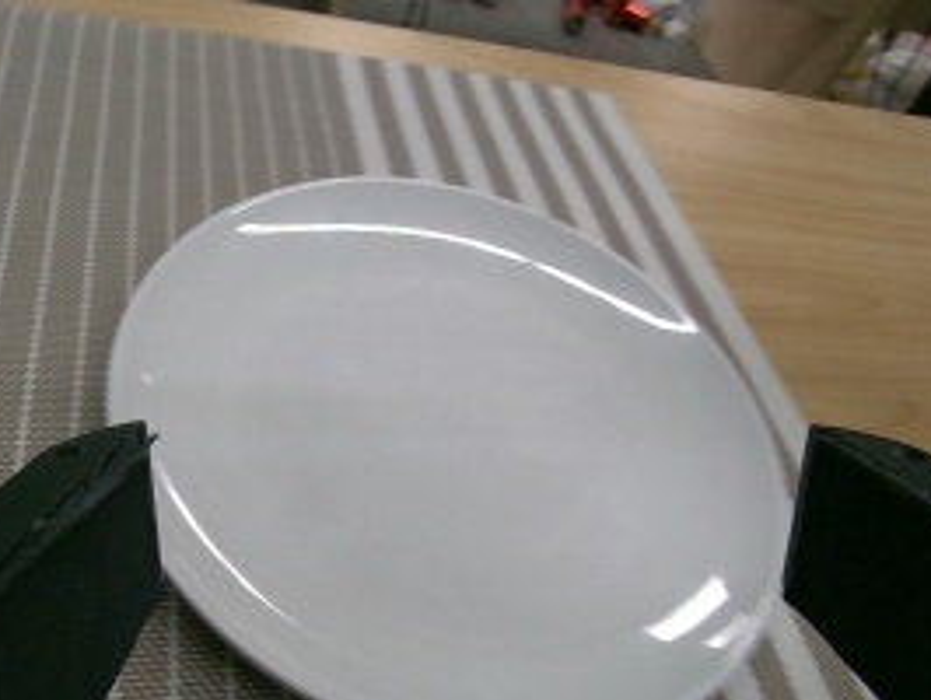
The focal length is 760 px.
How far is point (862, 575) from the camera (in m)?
0.085
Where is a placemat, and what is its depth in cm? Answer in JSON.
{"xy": [131, 124], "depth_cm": 29.0}
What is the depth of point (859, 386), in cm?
30.5
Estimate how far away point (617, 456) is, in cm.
24.8
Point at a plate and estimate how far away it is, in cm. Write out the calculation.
Pixel: (474, 509)
Edge pixels: (131, 309), (761, 623)
Apparent size = sqrt((761 - 131)^2 + (623 - 309)^2) = 704 px
Real size: about 19.0 cm
Depth = focal length * real size / apparent size = 760 * 19.0 / 704 = 20.5 cm
